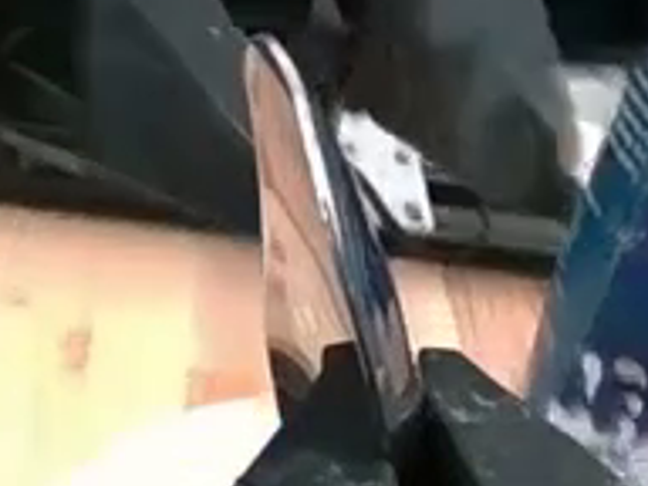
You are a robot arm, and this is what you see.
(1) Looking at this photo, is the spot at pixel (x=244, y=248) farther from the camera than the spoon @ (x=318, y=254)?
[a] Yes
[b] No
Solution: a
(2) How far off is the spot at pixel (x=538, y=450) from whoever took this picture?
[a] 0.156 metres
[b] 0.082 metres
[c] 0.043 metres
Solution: b
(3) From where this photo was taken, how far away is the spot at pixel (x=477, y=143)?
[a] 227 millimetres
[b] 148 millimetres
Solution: b
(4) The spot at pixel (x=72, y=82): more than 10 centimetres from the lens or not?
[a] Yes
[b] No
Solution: a
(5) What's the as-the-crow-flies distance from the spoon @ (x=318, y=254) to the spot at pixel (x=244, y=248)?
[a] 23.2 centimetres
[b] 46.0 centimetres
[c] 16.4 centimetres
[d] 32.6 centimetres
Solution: b
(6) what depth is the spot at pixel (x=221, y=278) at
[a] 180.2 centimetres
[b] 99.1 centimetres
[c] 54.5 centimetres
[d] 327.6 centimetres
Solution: c
